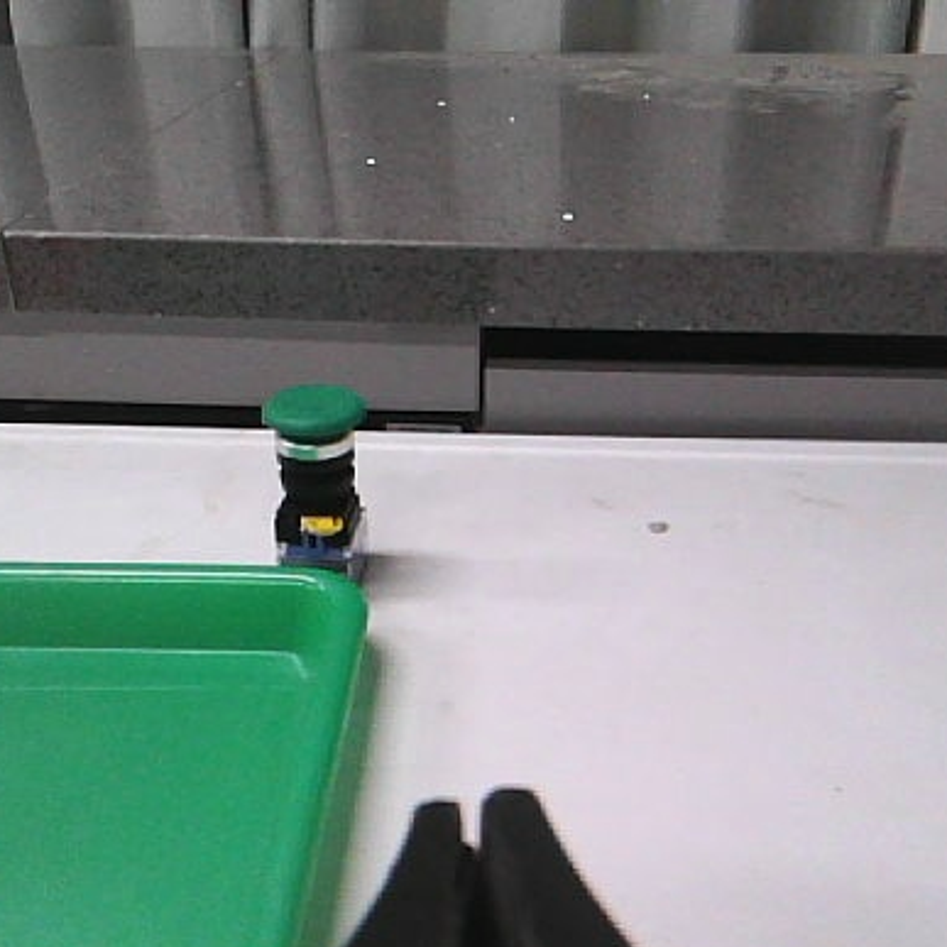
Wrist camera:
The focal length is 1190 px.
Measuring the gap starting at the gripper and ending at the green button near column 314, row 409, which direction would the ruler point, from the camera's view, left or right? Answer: left
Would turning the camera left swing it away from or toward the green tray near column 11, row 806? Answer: toward
